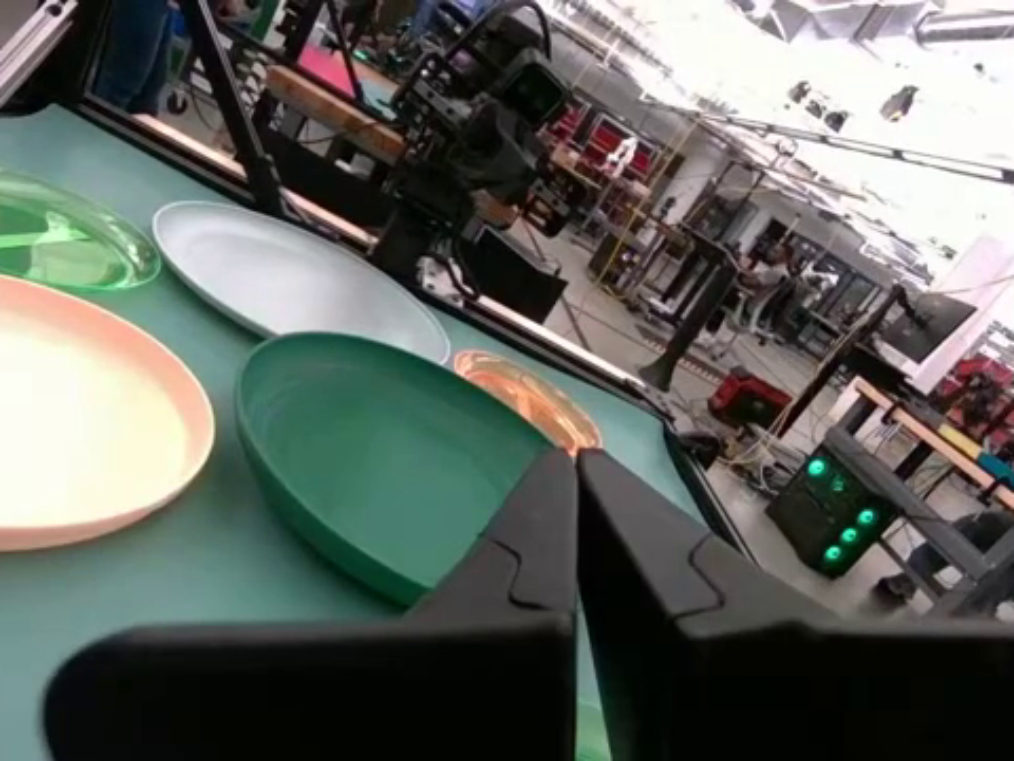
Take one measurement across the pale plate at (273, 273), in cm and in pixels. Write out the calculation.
True span ≈ 25.7 cm
Edges: (156, 239), (447, 336)
Apparent span = √((447 − 156)² + (336 − 239)²) = 307 px
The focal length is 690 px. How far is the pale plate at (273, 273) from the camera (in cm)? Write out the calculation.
Depth = focal length × true span ÷ apparent span = 690 × 25.7 ÷ 307 = 57.8 cm
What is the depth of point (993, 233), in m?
4.359
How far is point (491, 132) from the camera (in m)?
0.549
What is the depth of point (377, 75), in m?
2.479
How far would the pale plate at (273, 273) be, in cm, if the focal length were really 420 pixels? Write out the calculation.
Depth = focal length × true span ÷ apparent span = 420 × 25.7 ÷ 307 = 35.2 cm
